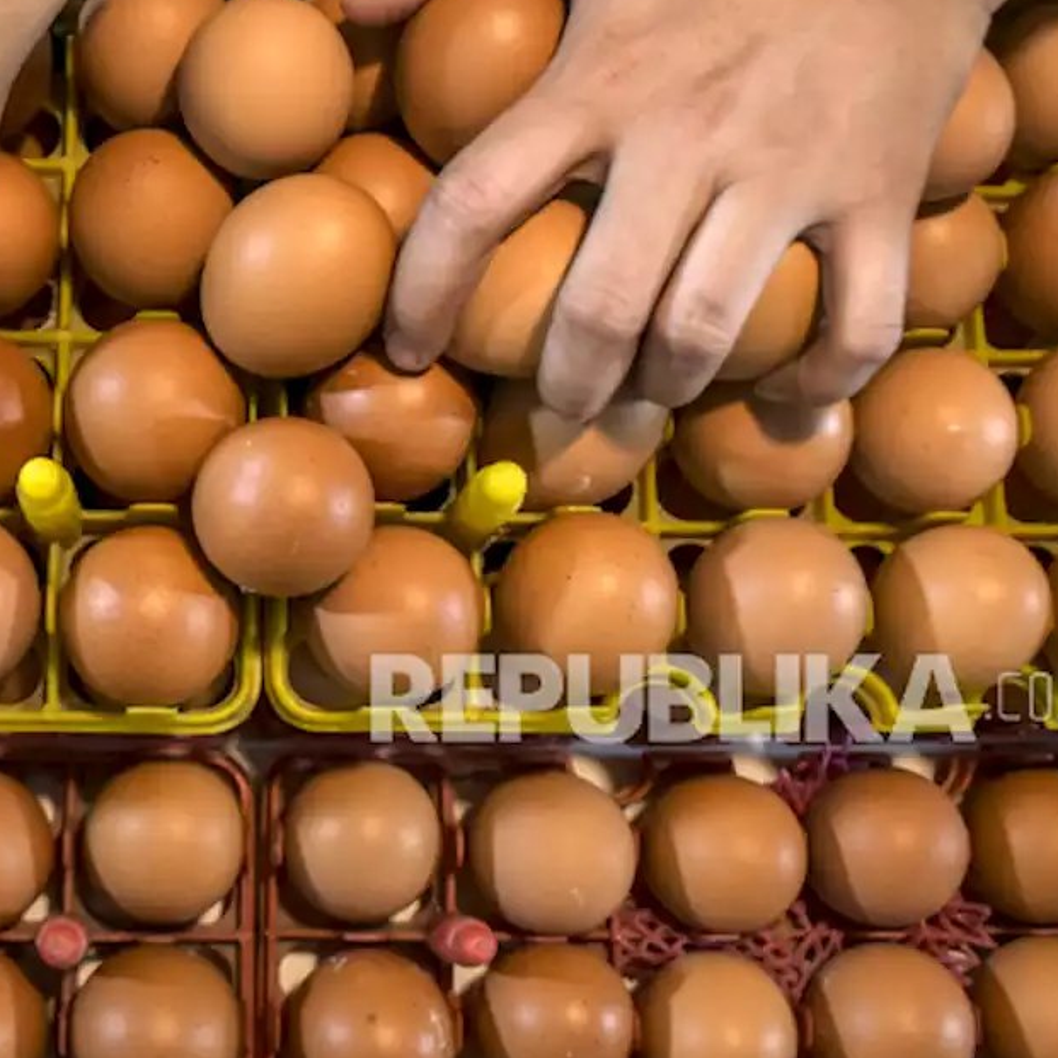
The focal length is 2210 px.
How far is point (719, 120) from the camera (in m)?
0.517
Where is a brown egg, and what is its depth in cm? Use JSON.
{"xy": [297, 276], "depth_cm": 52.9}
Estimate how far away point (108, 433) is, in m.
0.544
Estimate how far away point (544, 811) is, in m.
0.562
